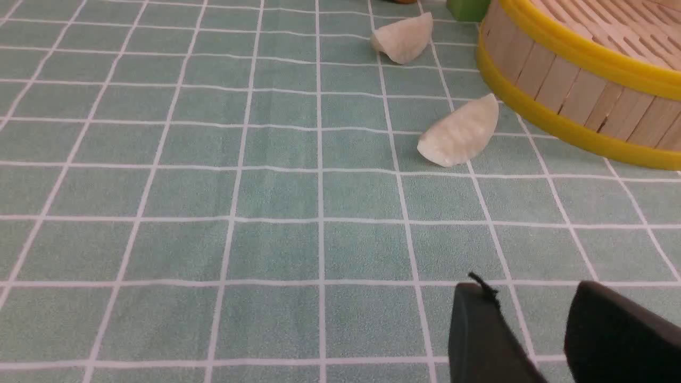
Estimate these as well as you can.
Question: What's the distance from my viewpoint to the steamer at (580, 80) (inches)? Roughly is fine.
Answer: It's about 12 in away.

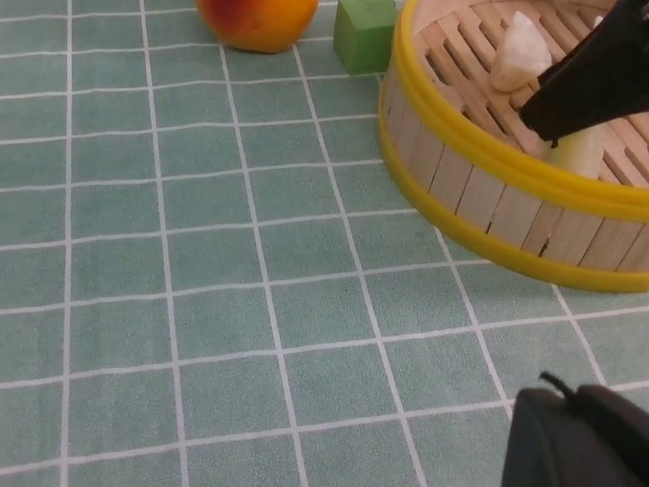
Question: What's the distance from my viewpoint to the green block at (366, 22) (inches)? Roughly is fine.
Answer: It's about 19 in away.

